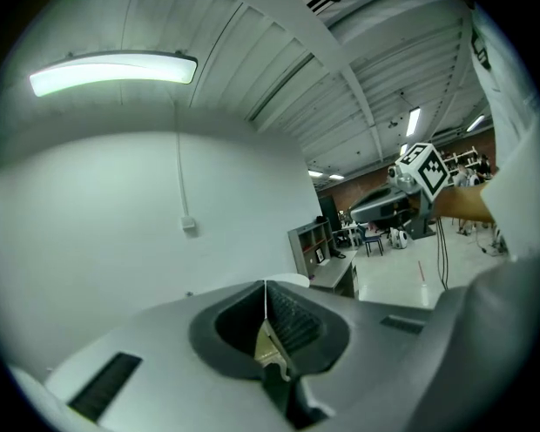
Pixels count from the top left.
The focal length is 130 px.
Q1. How far away does pixel [344, 209] sit from the point where this was shot? Use metres.
A1. 5.18

Q2. Tell me: pixel [294, 129] or pixel [272, 147], which is nearer the camera?
A2. pixel [272, 147]

Q3. How long would a straight line from pixel [203, 114] to pixel [344, 209] be? Use metres.
A3. 5.69

Q4. dist pixel [294, 129] to pixel [272, 147]? Use metres.
A4. 0.75

Q5. Pixel [232, 124] and pixel [203, 114]: which one is nearer to the camera?
A5. pixel [203, 114]

